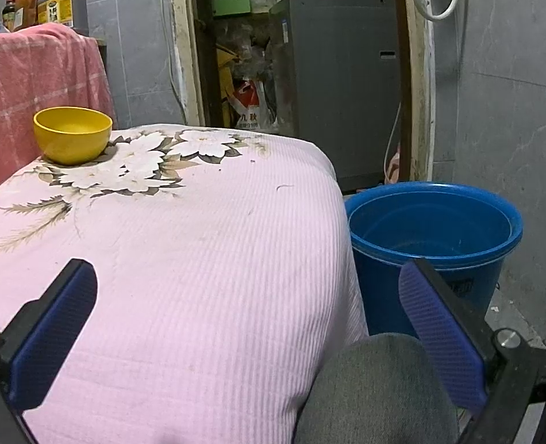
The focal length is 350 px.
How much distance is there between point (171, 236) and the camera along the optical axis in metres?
0.316

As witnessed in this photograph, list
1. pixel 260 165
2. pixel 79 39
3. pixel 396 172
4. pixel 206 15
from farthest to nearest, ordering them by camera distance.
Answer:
1. pixel 206 15
2. pixel 396 172
3. pixel 79 39
4. pixel 260 165

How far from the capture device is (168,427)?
15.6cm

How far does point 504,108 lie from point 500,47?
16.1 centimetres

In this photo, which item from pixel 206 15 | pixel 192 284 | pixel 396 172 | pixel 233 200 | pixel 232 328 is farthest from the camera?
pixel 206 15

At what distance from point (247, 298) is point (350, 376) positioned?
0.090 m

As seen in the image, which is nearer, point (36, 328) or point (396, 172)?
point (36, 328)

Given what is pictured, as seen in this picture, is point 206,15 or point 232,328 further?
point 206,15

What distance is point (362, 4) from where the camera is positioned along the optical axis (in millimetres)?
1168

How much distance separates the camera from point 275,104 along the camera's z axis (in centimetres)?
185.3

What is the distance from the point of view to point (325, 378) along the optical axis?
220 millimetres

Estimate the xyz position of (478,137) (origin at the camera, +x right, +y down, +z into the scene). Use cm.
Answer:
(61.8, -22.3, 90.4)

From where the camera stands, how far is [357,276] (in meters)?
0.392

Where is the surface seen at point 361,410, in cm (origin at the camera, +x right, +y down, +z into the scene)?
(5.3, 11.2, 18.1)

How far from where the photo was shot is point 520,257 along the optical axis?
0.767 m

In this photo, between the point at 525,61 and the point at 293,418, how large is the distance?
876mm

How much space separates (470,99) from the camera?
90.4 cm

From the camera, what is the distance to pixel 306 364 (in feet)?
0.742

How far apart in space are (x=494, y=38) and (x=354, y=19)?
2.101 feet

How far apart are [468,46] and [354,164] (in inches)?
28.21

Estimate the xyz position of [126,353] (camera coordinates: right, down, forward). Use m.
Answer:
(-0.085, 0.083, 0.191)

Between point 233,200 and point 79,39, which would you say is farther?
point 79,39

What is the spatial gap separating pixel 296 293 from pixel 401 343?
0.289ft
